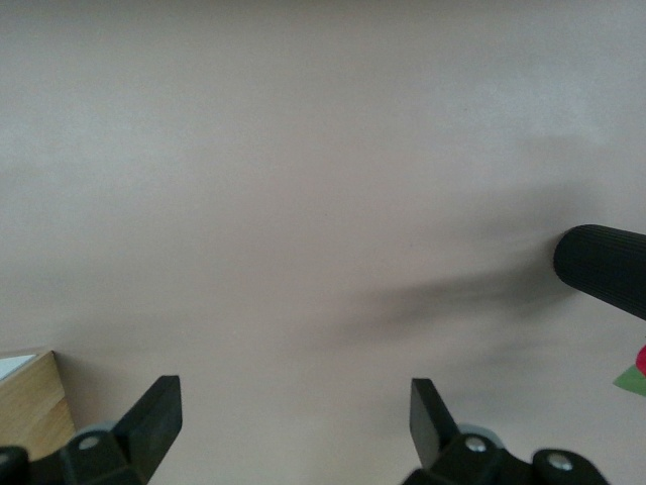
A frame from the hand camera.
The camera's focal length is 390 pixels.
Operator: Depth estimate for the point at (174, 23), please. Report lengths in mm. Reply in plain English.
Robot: Looking through the camera, the point at (174, 23) is about 496 mm away.
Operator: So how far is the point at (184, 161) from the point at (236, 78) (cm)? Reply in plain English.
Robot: The direct distance between the point at (184, 161) and the point at (236, 78) works out to 13.1 cm.
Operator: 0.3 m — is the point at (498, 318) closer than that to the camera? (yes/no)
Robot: no
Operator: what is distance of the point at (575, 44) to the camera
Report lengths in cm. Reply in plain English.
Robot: From the viewpoint of this photo, the point at (575, 44) is 51.6 cm away.
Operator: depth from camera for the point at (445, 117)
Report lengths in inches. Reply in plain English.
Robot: In this image, the depth of the point at (445, 117) is roughly 20.8 in.
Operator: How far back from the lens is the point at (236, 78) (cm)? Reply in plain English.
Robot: From where the picture was taken, the point at (236, 78) is about 51.1 cm away.
